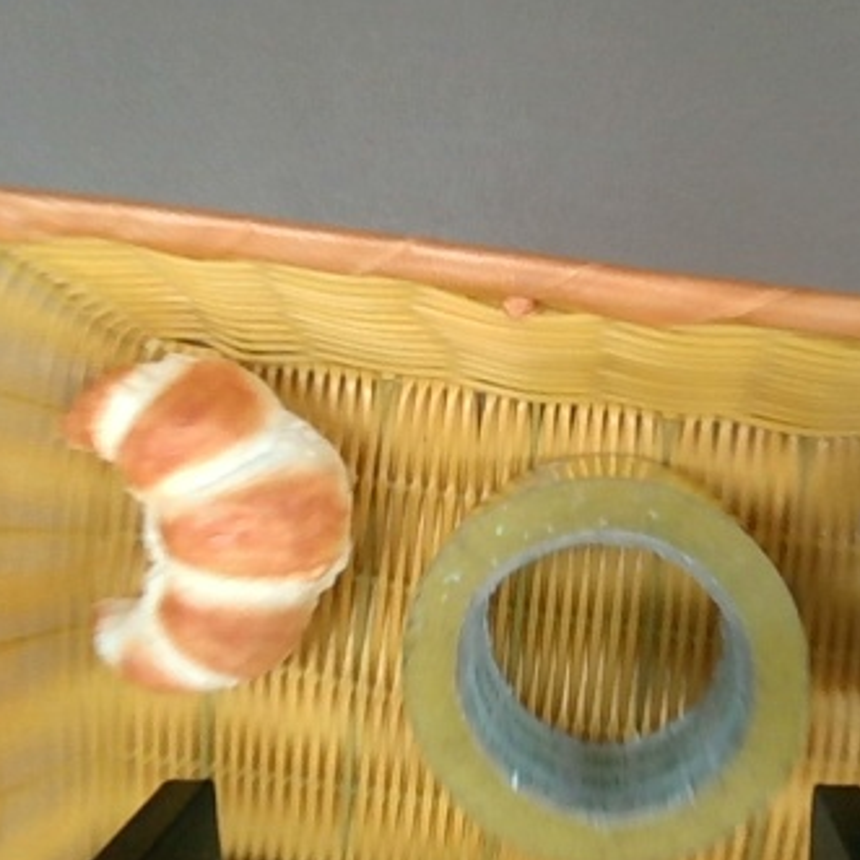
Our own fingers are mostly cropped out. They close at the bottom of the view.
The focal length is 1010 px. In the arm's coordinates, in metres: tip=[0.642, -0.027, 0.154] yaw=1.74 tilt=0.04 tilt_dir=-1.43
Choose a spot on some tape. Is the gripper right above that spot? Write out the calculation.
Tape: pixel (609, 666)
Spot straight below the gripper: (564, 612)
Offset right in the picture ≈ 0.014 m
Offset up in the picture ≈ -0.018 m
Picture right, in the arm's axes = (cos(yaw), sin(yaw)) = (cos(1.74), sin(1.74)) = (-0.168, 0.986)
Picture up, in the arm's axes = (-sin(yaw), cos(yaw)) = (-0.986, -0.168)
Move = offset right × picture right + offset up × picture up = 0.014 × (-0.168, 0.986) + (-0.018) × (-0.986, -0.168) = (0.015, 0.017) m
New position = tip + move = (0.642, -0.027) + (0.015, 0.017) = (0.657, -0.010) m
Distance to move = √(0.015² + 0.017²) = 0.023 m
Lined up (within 0.02 m)? 0.023 ≥ 0.02, so no
